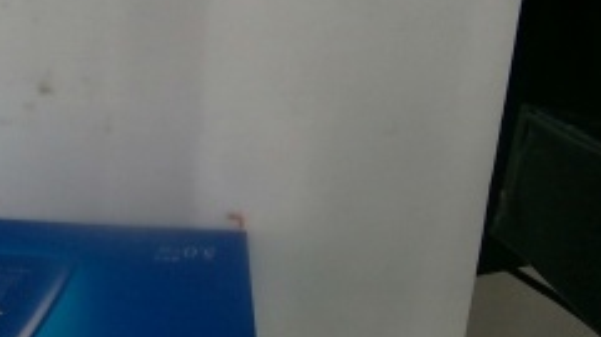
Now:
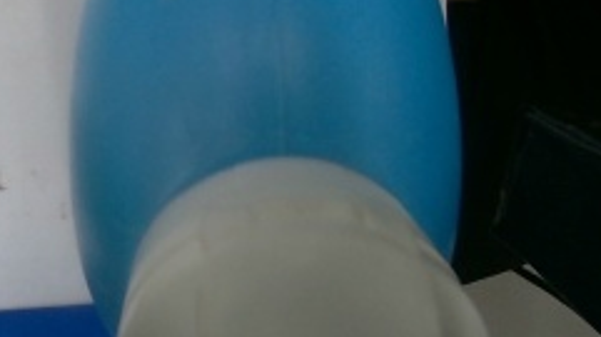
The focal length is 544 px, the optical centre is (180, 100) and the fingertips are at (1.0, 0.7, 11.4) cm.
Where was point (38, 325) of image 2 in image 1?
[69, 234]
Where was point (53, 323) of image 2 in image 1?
[89, 236]
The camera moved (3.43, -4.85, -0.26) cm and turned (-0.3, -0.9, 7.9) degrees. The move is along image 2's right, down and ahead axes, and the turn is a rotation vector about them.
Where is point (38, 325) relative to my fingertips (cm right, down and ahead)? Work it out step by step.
Same point in image 1: (69, 234)
Lens distortion: small
Without the rotation = (69, 234) rotated by (0.3, 0.9, -7.9) degrees = (97, 244)
Shift in y = 244 − 325 = -81 px
Pixels from centre = 244 − 100 = 144 px
Depth = (focal length × move down − pixels from centre × move ahead) ÷ shift = (544 × (-4.85) − 144 × (-0.26)) ÷ (-81) = (-2638.4 − (-37.44)) ÷ (-81) = -2600.96 ÷ (-81) = 32.1 cm
Right of the camera = (x − centre x) × depth ÷ focal length = (38 − 180) × 32.1 ÷ 544 = -8.4 cm
Down from the camera = (y − centre y) × depth ÷ focal length = (325 − 100) × 32.1 ÷ 544 = 13.3 cm
Offset = (right, down, depth) − fingertips = (-8.4, 13.3, 32.1) − (1.0, 0.7, 11.4) = (-9.4, 12.6, 20.7) cm
Would closing now pinch that exact spot? no
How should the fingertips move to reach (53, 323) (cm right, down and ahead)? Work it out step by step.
Same point in image 1: (89, 236)
Lens distortion: small
Without the rotation = (89, 236) rotated by (0.3, 0.9, -7.9) degrees = (117, 243)
Shift in y = 243 − 323 = -80 px
Pixels from centre = 243 − 100 = 143 px
Depth = (focal length × move down − pixels from centre × move ahead) ÷ shift = (544 × (-4.85) − 143 × (-0.26)) ÷ (-80) = (-2638.4 − (-37.18)) ÷ (-80) = -2601.22 ÷ (-80) = 32.5 cm
Right of the camera = (x − centre x) × depth ÷ focal length = (53 − 180) × 32.5 ÷ 544 = -7.6 cm
Down from the camera = (y − centre y) × depth ÷ focal length = (323 − 100) × 32.5 ÷ 544 = 13.3 cm
Offset = (right, down, depth) − fingertips = (-7.6, 13.3, 32.5) − (1.0, 0.7, 11.4) = (-8.6, 12.6, 21.1) cm
Would closing now pinch that exact spot? no
